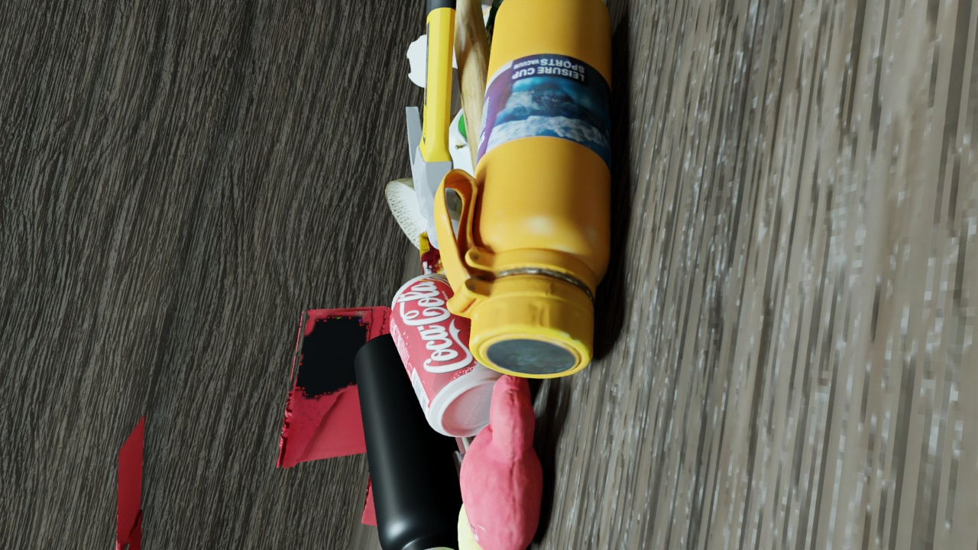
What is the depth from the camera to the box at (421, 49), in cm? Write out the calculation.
Opposite edges: (406, 56), (491, 7)
Real size across the view ≈ 13.4 cm
Size in the image = √((491 − 406)² + (56 − 7)²) = 98 px
Focal length ≈ 700 px
Distance = focal length × real size ÷ size in the image = 700 × 13.4 ÷ 98 = 95.7 cm
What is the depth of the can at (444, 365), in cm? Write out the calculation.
Opposite edges: (402, 285), (482, 429)
Real size across the view ≈ 11.0 cm
Size in the image = √((482 − 402)² + (429 − 285)²) = 165 px
Distance = focal length × real size ÷ size in the image = 700 × 11.0 ÷ 165 = 46.7 cm
